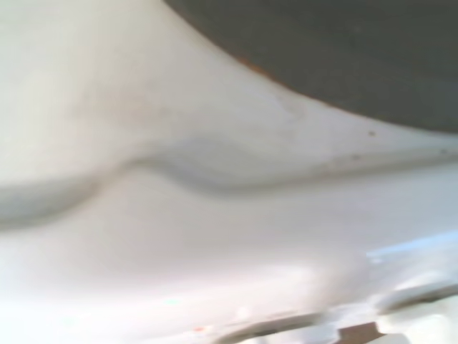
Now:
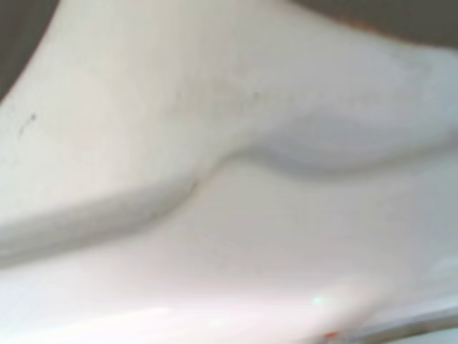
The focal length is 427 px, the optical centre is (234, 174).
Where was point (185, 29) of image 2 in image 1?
[102, 39]
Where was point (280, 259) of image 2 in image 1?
[170, 258]
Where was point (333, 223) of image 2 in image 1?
[218, 230]
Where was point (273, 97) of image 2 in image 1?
[177, 116]
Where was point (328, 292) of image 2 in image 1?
[206, 288]
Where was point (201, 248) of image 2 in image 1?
[98, 244]
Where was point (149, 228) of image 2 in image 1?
[46, 222]
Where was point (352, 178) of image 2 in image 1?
[237, 194]
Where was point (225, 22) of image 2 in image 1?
[141, 41]
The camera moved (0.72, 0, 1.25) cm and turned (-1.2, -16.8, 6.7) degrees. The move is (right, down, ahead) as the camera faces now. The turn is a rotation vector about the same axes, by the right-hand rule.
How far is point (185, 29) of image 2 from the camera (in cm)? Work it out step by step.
In image 1: (102, 39)
Lens distortion: small
With the camera's turn undone = (102, 39) rotated by (1.2, 16.8, -6.7) degrees = (216, 45)
Shift in x = 216 − 185 = 31 px
Pixels from centre = 216 − 234 = -18 px
Depth = (focal length × move right − pixels from centre × move ahead) ÷ shift = (427 × 0.72 − (-18) × 1.25) ÷ 31 = (307.44 − (-22.5)) ÷ 31 = 329.94 ÷ 31 = 10.6 cm
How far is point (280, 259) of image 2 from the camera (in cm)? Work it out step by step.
In image 1: (170, 258)
Lens distortion: small
With the camera's turn undone = (170, 258) rotated by (1.2, 16.8, -6.7) degrees = (306, 248)
Shift in x = 306 − 280 = 26 px
Pixels from centre = 306 − 234 = 72 px
Depth = (focal length × move right − pixels from centre × move ahead) ÷ shift = (427 × 0.72 − 72 × 1.25) ÷ 26 = (307.44 − 90) ÷ 26 = 217.44 ÷ 26 = 8.4 cm
